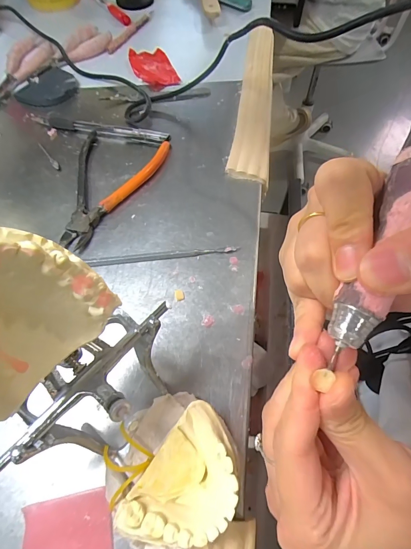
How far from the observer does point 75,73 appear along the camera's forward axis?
0.397 meters

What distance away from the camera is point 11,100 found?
14.68 inches

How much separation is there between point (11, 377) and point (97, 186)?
0.233m

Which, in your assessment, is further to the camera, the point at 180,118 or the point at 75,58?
the point at 75,58

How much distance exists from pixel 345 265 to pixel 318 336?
0.036 metres

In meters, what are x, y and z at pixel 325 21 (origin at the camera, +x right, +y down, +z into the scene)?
(0.341, -0.721, 0.889)

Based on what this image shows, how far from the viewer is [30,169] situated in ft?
1.048

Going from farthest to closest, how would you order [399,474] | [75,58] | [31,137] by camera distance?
[75,58]
[31,137]
[399,474]

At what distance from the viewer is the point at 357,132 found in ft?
5.522

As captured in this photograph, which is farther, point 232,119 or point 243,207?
point 232,119

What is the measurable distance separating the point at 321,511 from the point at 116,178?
300 mm

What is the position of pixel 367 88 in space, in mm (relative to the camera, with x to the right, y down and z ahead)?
(720, -826, 1389)

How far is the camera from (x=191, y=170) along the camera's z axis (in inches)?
12.78

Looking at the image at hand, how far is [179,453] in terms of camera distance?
178mm

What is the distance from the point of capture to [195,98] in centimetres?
37.4

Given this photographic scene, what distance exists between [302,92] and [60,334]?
1325mm

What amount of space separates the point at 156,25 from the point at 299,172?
36.97 inches

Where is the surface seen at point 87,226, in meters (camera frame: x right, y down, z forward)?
(-0.103, -0.042, 0.274)

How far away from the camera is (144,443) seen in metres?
0.187

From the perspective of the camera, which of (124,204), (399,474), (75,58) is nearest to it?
(399,474)

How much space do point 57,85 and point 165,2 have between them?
24.5 cm

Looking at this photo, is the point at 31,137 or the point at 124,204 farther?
the point at 31,137

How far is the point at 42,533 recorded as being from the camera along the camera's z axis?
0.176 metres
